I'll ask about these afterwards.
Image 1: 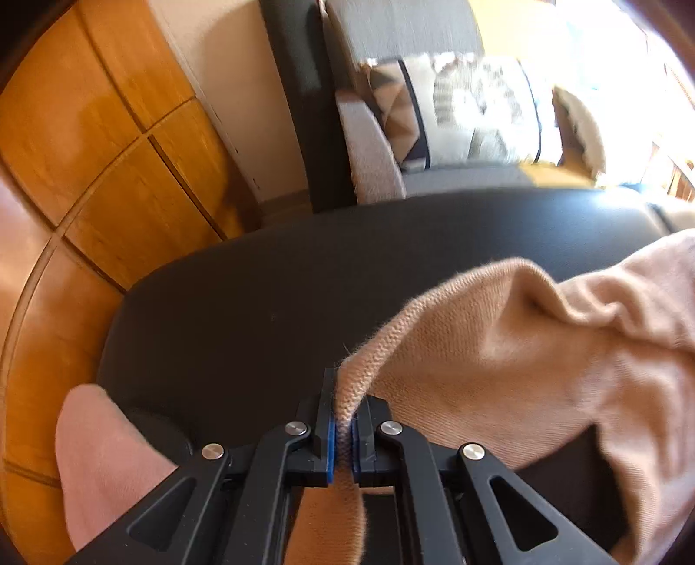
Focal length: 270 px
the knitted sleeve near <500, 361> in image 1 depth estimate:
140 mm
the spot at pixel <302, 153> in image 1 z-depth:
757 mm
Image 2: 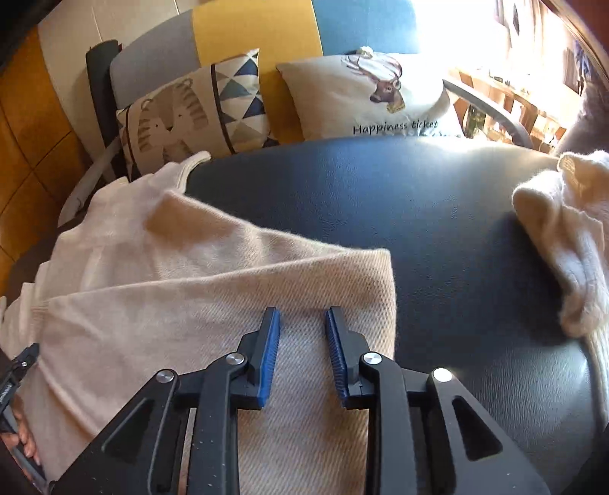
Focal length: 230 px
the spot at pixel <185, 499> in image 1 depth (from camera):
46 mm
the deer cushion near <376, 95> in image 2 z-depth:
479 mm
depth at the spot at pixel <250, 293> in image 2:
129 mm
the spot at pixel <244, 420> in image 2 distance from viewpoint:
87 mm
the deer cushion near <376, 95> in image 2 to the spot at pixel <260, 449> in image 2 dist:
676 mm
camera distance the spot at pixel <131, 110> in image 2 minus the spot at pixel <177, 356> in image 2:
383 mm
